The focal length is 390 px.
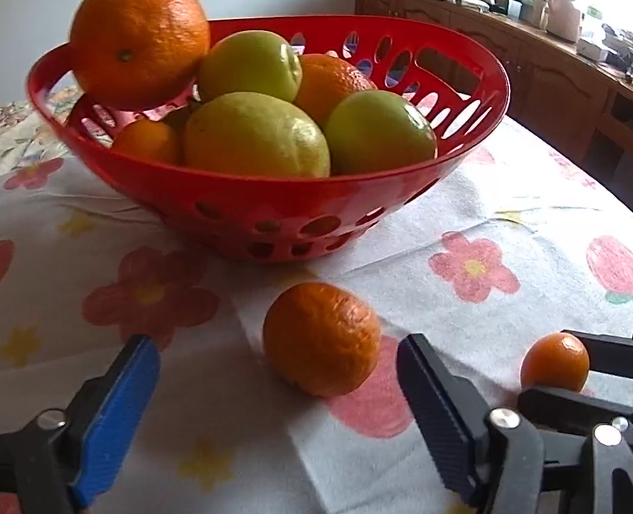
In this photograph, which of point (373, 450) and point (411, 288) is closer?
point (373, 450)

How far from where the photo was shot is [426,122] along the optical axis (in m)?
0.172

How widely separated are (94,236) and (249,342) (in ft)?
0.393

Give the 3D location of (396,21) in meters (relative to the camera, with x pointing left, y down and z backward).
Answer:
(-0.061, -0.167, -0.239)

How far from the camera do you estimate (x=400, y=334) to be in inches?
7.03

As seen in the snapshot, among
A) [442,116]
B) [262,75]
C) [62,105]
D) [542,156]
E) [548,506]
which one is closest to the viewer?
[548,506]

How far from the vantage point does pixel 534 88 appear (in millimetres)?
1143

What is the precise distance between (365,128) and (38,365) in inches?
7.34

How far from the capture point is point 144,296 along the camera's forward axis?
0.180 m

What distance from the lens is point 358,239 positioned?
0.726 feet

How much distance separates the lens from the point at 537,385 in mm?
138

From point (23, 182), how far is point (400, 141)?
0.898 ft

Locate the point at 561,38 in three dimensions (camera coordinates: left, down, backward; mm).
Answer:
(-996, -833, -1132)

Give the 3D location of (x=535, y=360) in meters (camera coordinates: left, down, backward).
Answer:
(-0.094, 0.045, -0.144)

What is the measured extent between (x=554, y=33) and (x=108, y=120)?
1.646 metres

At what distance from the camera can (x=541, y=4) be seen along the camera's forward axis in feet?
3.843

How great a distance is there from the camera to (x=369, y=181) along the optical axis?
0.368 feet

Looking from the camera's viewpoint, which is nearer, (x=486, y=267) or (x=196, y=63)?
(x=196, y=63)

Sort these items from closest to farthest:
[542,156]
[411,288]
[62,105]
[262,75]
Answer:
1. [262,75]
2. [411,288]
3. [542,156]
4. [62,105]

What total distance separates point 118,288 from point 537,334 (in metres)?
0.221

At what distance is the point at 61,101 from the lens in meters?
0.923

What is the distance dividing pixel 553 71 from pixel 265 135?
1363 millimetres

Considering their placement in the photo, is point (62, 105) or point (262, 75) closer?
point (262, 75)
